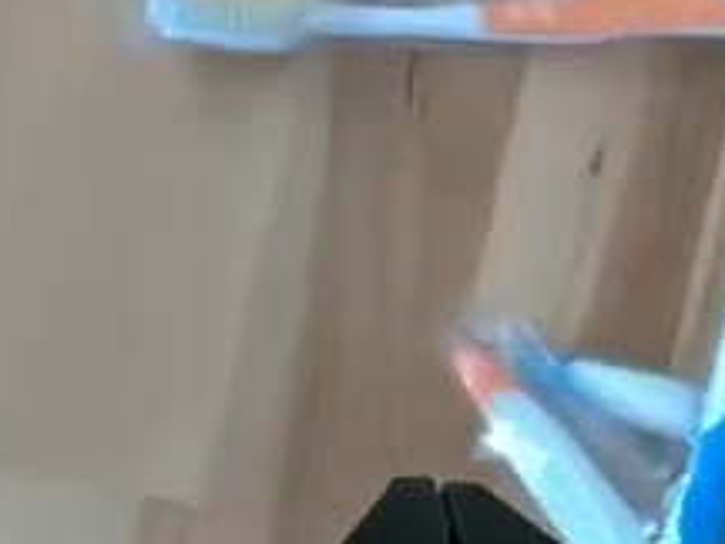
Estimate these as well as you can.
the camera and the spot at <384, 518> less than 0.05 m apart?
No
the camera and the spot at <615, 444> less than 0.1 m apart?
No
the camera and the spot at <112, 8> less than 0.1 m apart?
No
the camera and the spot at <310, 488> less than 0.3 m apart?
Yes
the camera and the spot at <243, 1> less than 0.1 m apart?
No
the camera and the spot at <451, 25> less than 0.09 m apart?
No
